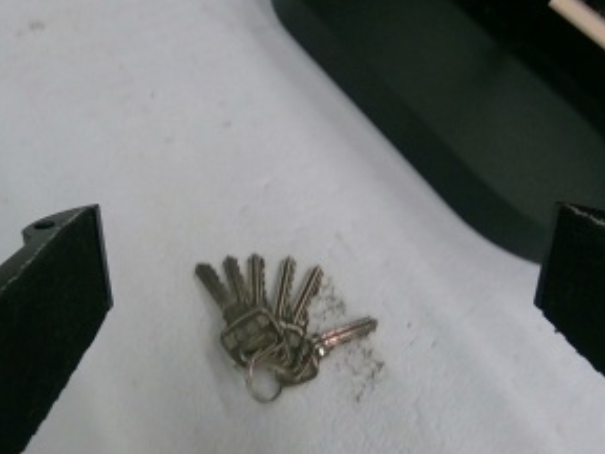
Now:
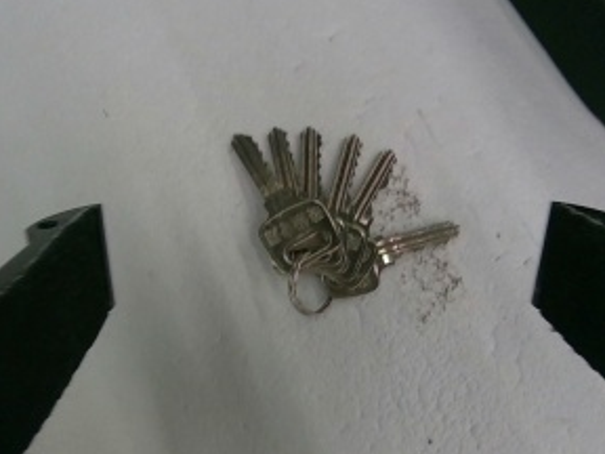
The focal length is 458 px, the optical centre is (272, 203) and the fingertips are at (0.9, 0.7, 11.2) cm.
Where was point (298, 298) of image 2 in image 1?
[254, 390]
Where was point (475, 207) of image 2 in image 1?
[388, 303]
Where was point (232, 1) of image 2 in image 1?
[190, 164]
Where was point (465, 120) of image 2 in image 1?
[373, 238]
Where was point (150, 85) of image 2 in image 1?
[130, 231]
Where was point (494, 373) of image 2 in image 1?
[420, 438]
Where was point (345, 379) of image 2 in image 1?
out of view
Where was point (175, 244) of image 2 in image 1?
[153, 355]
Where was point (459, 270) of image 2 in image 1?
[381, 355]
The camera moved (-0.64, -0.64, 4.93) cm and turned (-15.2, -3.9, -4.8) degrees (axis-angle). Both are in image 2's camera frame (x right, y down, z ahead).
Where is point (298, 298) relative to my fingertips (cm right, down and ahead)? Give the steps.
In image 1: (254, 390)
Lens distortion: small
Corrected for the turn = (254, 390) rotated by (15.2, 3.9, 4.8) degrees = (276, 259)
Disparity in y = 259 - 298 = -39 px
Pixels from centre = 259 - 203 = 56 px
Depth = (focal length * move down - pixels from centre * move ahead) / disparity = (458 * (-0.64) - 56 * 4.93) / (-39) = (-293.12 - 276.08) / (-39) = -569.2 / (-39) = 14.6 cm
Right of the camera = (x - centre x) * depth / focal length = (298 - 272) * 14.6 / 458 = 0.8 cm
Down from the camera = (y - centre y) * depth / focal length = (298 - 203) * 14.6 / 458 = 3.0 cm
Offset = (right, down, depth) - fingertips = (0.8, 3.0, 14.6) - (0.9, 0.7, 11.2) = (-0.1, 2.3, 3.4) cm
Between the fingers? no
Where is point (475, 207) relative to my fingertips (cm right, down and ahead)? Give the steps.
In image 1: (388, 303)
Lens distortion: small
Corrected for the turn = (388, 303) rotated by (15.2, 3.9, 4.8) degrees = (415, 191)
Disparity in x = 415 - 475 = -60 px
Pixels from centre = 415 - 272 = 143 px
Depth = (focal length * move right - pixels from centre * move ahead) / disparity = (458 * (-0.64) - 143 * 4.93) / (-60) = (-293.12 - 704.99) / (-60) = -998.11 / (-60) = 16.6 cm
Right of the camera = (x - centre x) * depth / focal length = (475 - 272) * 16.6 / 458 = 7.4 cm
Down from the camera = (y - centre y) * depth / focal length = (207 - 203) * 16.6 / 458 = 0.1 cm
Offset = (right, down, depth) - fingertips = (7.4, 0.1, 16.6) - (0.9, 0.7, 11.2) = (6.5, -0.6, 5.4) cm
Between the fingers? no
